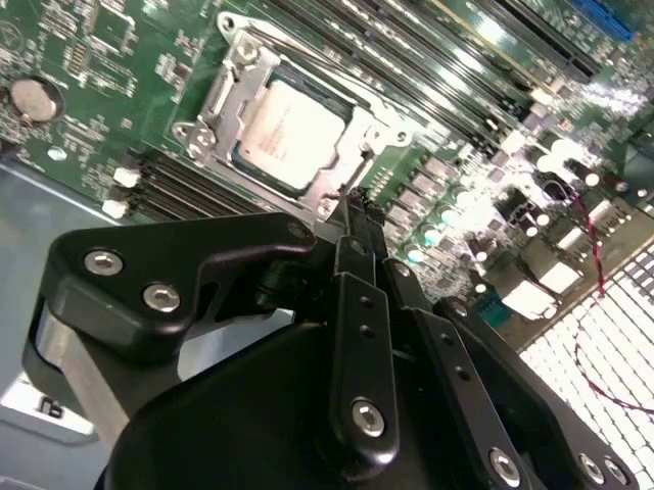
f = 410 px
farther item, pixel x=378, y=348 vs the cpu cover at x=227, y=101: the cpu cover at x=227, y=101
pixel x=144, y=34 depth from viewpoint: 18.1 cm
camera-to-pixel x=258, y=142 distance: 19.5 cm
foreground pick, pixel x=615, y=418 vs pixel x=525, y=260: pixel x=615, y=418
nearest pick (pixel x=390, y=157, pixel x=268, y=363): pixel x=268, y=363
